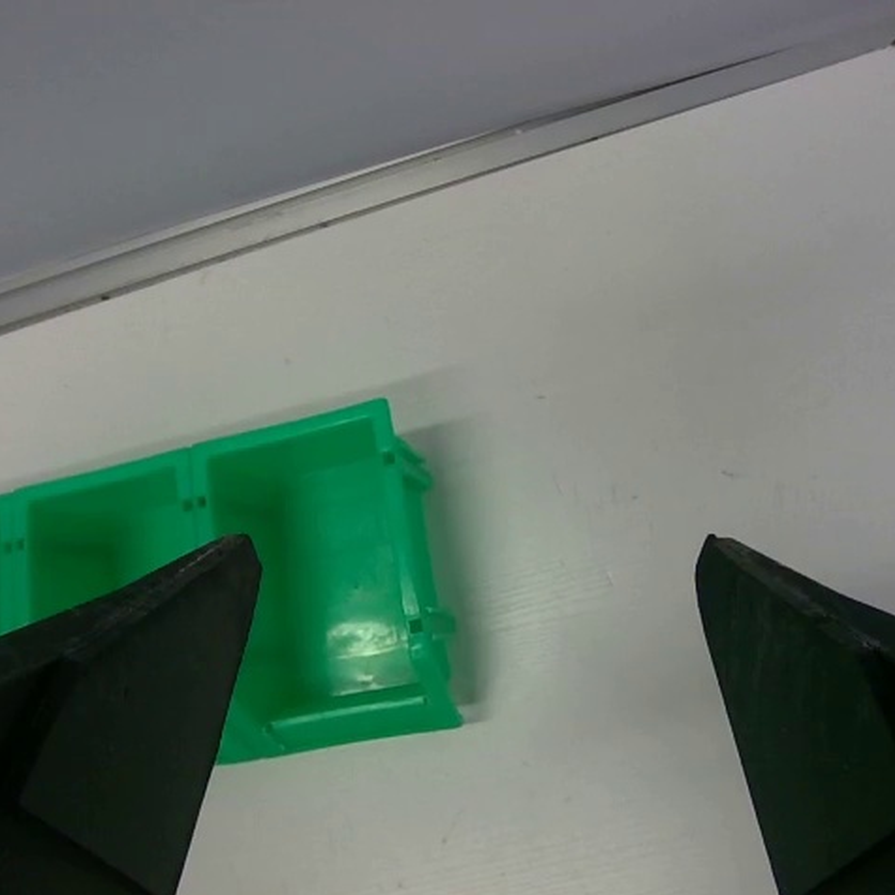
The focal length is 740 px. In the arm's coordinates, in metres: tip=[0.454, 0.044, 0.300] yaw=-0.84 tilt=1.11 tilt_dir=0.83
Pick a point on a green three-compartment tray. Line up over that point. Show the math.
Green three-compartment tray: at (111, 536)
Where the gripper would land: (587, 603)
Gap right in the picture ≈ -0.311 m
Gap up in the picture ≈ 0.047 m
Picture right, in the arm's axes = (cos(yaw), sin(yaw)) = (cos(-0.84), sin(-0.84)) = (0.667, -0.745)
Picture up, in the arm's axes = (-sin(yaw), cos(yaw)) = (0.745, 0.667)
Move = gap right * picture right + gap up * picture up = -0.311 * (0.667, -0.745) + 0.047 * (0.745, 0.667) = (-0.172, 0.263) m
Goal = tip + move = (0.454, 0.044) + (-0.172, 0.263) = (0.282, 0.307) m
Length of the move = sqrt((-0.172)^2 + 0.263^2) = 0.314 m
Already lined up (within 0.02 m)? 0.314 >= 0.02, so no
